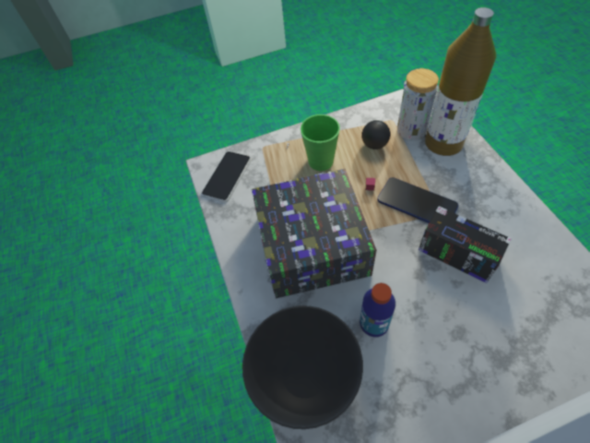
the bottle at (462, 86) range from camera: 0.797 meters
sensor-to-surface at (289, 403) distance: 0.673 meters
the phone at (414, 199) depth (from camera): 0.880 meters
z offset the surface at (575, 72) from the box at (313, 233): 1.462 meters
